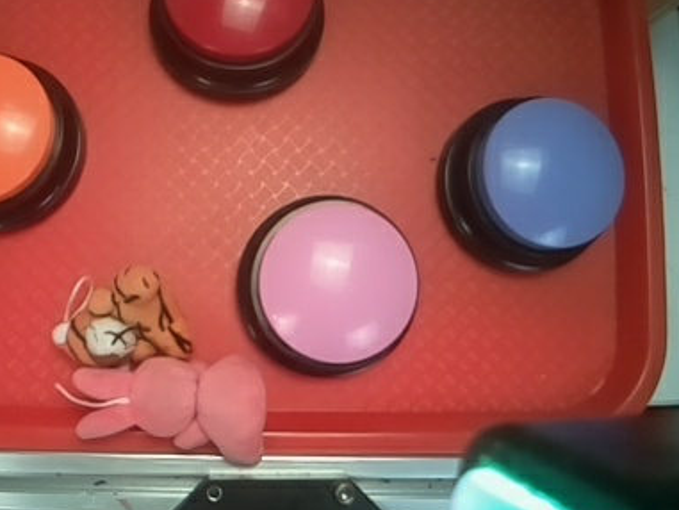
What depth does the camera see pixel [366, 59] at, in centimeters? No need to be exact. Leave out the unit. 32
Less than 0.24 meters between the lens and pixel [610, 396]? No.
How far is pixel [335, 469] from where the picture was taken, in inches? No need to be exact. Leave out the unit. 11
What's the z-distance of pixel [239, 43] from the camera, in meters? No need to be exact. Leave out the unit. 0.27
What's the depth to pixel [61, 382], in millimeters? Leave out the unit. 264
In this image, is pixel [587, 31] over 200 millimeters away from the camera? Yes.
